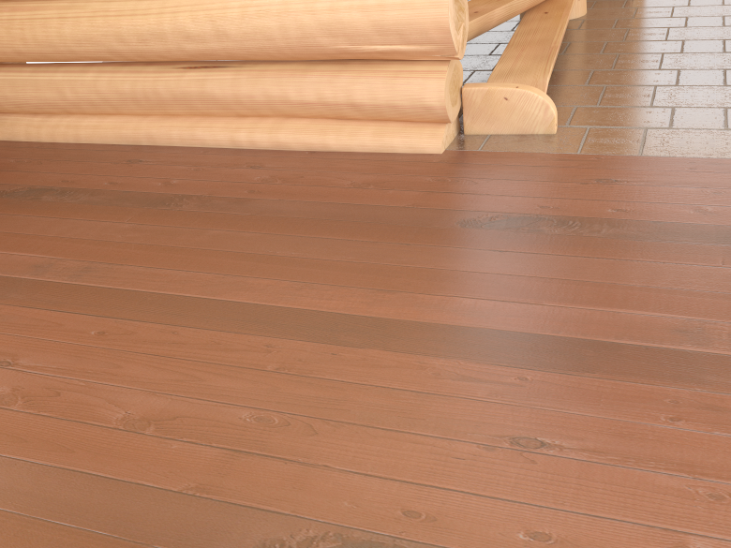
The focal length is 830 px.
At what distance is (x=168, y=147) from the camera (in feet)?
16.4

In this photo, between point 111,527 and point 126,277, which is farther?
point 126,277

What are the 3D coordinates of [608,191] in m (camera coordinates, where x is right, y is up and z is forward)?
(1.10, 0.37, 3.76)

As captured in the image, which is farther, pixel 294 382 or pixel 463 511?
pixel 294 382

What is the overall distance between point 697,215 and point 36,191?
3.36 metres

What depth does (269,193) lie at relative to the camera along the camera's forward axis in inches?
164

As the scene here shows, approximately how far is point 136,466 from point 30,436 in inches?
16.5

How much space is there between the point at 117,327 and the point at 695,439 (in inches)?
79.4

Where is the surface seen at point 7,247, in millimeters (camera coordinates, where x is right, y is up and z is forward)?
(-1671, 123, 3872)

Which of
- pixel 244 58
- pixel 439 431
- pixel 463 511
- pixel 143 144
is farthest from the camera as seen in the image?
pixel 143 144

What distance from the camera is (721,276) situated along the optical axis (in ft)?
9.82

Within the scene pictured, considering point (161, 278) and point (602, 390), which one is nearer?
point (602, 390)

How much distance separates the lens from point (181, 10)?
4.62 m

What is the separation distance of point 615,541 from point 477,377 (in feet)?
2.43

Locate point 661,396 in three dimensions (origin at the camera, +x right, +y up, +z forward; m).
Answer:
(0.86, -0.36, 2.43)

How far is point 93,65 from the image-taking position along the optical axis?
5164mm

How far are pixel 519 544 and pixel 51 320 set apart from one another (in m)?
2.04

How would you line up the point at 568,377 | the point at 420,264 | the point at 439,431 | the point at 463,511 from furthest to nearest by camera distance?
the point at 420,264, the point at 568,377, the point at 439,431, the point at 463,511

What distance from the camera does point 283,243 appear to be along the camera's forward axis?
362cm

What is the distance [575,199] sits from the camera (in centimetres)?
372

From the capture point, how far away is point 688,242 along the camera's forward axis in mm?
3254

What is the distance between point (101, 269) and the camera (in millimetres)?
3563

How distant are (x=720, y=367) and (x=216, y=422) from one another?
1.53m
